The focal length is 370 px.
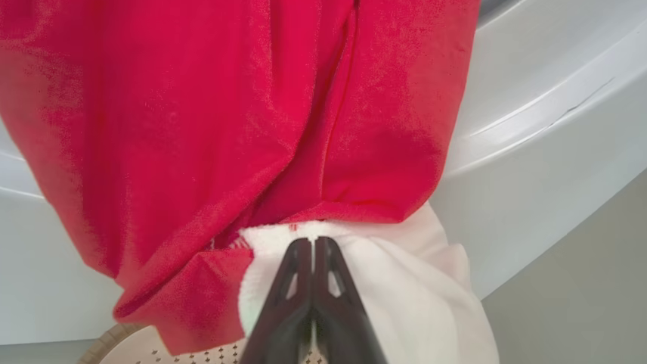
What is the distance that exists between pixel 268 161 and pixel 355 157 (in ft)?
0.119

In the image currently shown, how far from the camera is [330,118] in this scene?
0.146 m

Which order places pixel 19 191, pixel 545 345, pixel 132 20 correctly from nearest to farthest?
pixel 132 20 → pixel 19 191 → pixel 545 345

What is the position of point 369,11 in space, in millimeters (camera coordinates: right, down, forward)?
(17, -64, 143)

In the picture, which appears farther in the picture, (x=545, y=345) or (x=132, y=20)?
(x=545, y=345)

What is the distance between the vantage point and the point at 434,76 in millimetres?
152

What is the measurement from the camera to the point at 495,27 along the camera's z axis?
176 mm

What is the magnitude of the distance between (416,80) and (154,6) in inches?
4.02

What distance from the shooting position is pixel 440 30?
0.148m

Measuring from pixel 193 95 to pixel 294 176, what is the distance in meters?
0.051

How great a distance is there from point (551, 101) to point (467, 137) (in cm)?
4.2

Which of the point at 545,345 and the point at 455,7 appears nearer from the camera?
the point at 455,7

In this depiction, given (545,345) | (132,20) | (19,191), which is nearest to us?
(132,20)

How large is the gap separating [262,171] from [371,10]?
73 millimetres

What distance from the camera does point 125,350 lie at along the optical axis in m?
0.244

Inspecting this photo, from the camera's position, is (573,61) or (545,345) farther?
(545,345)

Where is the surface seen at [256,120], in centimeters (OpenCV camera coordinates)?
(-2.5, -2.3, 14.1)

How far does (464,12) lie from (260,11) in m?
0.079

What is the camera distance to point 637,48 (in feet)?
0.527

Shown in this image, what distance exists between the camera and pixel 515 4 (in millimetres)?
171

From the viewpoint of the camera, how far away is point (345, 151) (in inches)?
5.99

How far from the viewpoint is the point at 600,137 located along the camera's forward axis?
185 mm

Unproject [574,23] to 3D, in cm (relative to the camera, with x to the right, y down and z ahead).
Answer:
(11.3, -7.2, 16.7)
